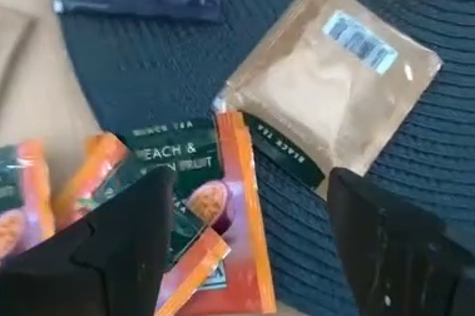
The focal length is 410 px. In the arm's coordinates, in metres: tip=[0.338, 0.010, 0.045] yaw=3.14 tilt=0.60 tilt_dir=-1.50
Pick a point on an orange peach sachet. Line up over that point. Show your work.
Orange peach sachet: pixel (191, 182)
Going straight down, the gripper lands at: (249, 202)
Offset right in the image ~ -0.022 m
Offset up in the image ~ 0.007 m
Image right, in the arm's axes = (cos(yaw), sin(yaw)) = (cos(3.14), sin(3.14)) = (-1.000, 0.002)
Image up, in the arm's axes = (-sin(yaw), cos(yaw)) = (-0.002, -1.000)
Move = offset right * image right + offset up * image up = -0.022 * (-1.000, 0.002) + 0.007 * (-0.002, -1.000) = (0.022, -0.007) m
New position = tip + move = (0.338, 0.010) + (0.022, -0.007) = (0.360, 0.003) m
Length of the move = sqrt(0.022**2 + (-0.007)**2) = 0.023 m
Already lined up (within 0.02 m)? 0.023 >= 0.02, so no
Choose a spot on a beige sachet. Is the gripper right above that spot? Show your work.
Beige sachet: pixel (336, 88)
Going straight down, the gripper lands at: (249, 202)
Offset right in the image ~ 0.037 m
Offset up in the image ~ 0.045 m
Image right, in the arm's axes = (cos(yaw), sin(yaw)) = (cos(3.14), sin(3.14)) = (-1.000, 0.002)
Image up, in the arm's axes = (-sin(yaw), cos(yaw)) = (-0.002, -1.000)
Move = offset right * image right + offset up * image up = 0.037 * (-1.000, 0.002) + 0.045 * (-0.002, -1.000) = (-0.037, -0.045) m
New position = tip + move = (0.338, 0.010) + (-0.037, -0.045) = (0.301, -0.035) m
Length of the move = sqrt((-0.037)**2 + (-0.045)**2) = 0.058 m
Lined up (within 0.02 m)? 0.058 >= 0.02, so no
